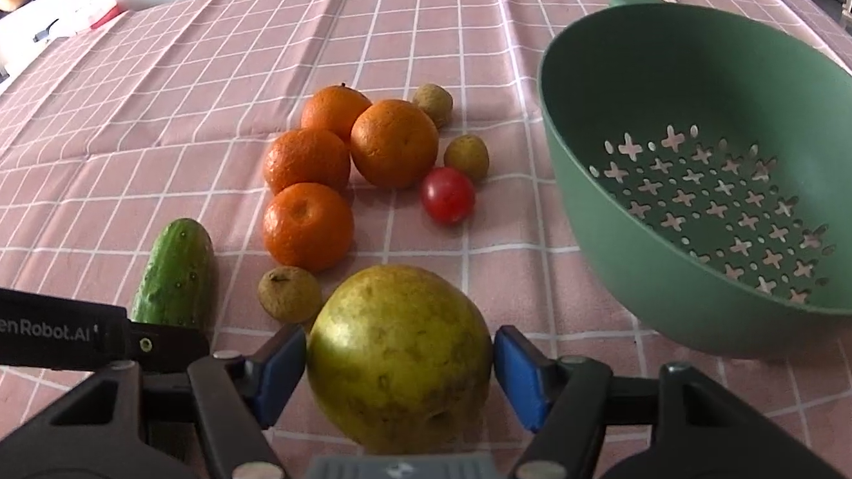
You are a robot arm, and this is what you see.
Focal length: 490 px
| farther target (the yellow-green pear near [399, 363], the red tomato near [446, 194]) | red tomato |
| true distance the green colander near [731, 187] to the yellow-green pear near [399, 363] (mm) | 233 |
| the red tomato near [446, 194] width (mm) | 27 |
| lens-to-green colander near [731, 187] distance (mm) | 233 |
